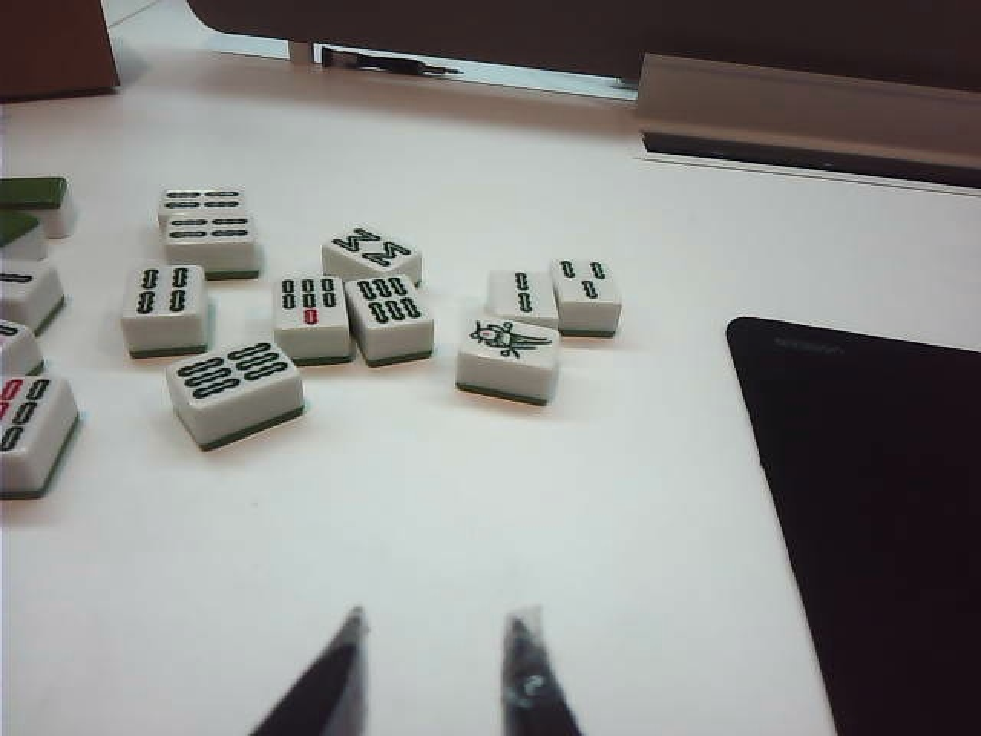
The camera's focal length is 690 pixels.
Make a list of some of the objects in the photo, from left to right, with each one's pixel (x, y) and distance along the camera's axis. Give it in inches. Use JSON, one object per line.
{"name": "white mahjong tile", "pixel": [20, 354], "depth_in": 11.2}
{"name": "white mahjong tile", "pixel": [22, 235], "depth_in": 13.9}
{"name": "white mahjong tile", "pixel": [31, 292], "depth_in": 12.2}
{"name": "white mahjong tile", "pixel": [39, 416], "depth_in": 9.8}
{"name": "dark brown box", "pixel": [48, 48], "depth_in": 20.7}
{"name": "white mahjong tile", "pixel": [48, 200], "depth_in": 14.8}
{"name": "white mahjong tile", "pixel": [166, 310], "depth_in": 12.1}
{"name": "white mahjong tile", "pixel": [223, 201], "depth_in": 15.5}
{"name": "white mahjong tile", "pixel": [224, 246], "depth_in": 14.2}
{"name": "white mahjong tile", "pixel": [226, 396], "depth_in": 10.5}
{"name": "white mahjong tile", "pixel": [311, 325], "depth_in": 12.2}
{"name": "black pen", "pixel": [330, 57], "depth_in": 27.1}
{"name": "white mahjong tile", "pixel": [362, 253], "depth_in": 14.3}
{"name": "white mahjong tile", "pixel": [388, 319], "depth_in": 12.6}
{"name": "white mahjong tile", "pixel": [497, 356], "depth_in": 12.1}
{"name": "white mahjong tile", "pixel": [526, 298], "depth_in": 13.7}
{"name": "white mahjong tile", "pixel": [587, 295], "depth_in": 14.0}
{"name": "black tablet", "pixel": [869, 448], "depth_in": 12.3}

